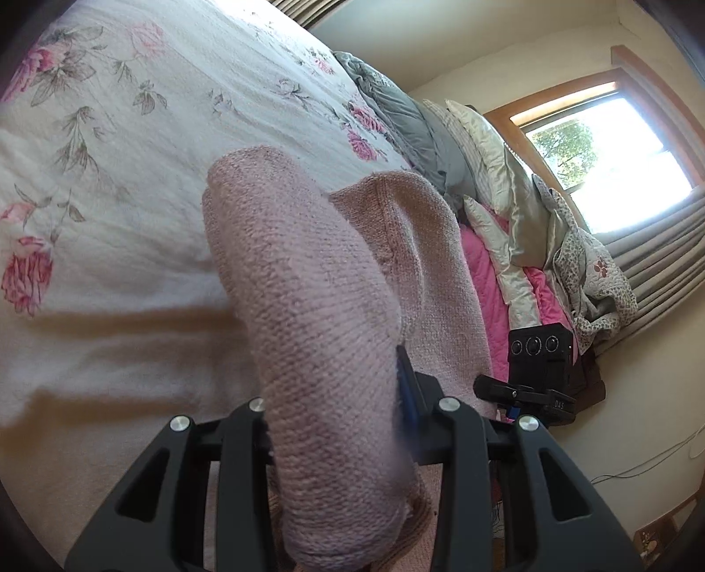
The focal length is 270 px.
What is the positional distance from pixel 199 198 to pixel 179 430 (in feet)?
0.58

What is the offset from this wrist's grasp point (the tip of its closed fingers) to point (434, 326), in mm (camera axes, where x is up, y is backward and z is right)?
(12, -32, 50)

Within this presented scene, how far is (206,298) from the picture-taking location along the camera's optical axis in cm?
16.4

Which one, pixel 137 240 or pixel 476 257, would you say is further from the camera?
pixel 476 257

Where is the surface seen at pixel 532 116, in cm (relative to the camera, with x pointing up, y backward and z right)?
(111.4, -119.2, 114.4)

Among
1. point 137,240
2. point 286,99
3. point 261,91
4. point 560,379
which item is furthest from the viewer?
point 286,99

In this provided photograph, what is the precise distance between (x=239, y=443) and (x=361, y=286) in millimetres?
72

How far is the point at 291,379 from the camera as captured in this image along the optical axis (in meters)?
0.07

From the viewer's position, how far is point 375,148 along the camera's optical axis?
512 mm

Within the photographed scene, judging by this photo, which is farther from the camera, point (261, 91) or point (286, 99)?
point (286, 99)

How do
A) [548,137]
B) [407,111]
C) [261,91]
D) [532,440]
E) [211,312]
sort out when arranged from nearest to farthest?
1. [532,440]
2. [211,312]
3. [261,91]
4. [407,111]
5. [548,137]

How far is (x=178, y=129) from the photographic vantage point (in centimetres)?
17.0

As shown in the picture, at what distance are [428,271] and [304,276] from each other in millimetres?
105

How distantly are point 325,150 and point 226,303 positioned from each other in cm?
29.6

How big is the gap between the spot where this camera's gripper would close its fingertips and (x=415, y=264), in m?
0.07

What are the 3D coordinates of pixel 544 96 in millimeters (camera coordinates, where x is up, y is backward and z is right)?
(1253, -1076, 1234)

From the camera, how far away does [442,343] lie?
6.47 inches

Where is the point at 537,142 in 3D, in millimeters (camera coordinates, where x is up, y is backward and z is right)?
(939, -1244, 1171)

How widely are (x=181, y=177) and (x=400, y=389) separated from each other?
8.24 inches

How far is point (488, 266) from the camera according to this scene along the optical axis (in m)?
0.79

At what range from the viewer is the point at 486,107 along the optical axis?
1336mm

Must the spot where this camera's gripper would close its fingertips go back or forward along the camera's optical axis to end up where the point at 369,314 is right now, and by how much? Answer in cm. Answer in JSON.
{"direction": "back", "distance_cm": 2.8}

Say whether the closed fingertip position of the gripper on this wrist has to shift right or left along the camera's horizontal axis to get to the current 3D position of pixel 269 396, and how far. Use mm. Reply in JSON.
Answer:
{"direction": "left", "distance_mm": 25}

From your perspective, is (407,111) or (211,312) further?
(407,111)

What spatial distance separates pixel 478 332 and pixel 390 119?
3.067 feet

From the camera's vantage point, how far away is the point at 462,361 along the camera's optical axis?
17.3 cm

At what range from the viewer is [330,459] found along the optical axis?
63 millimetres
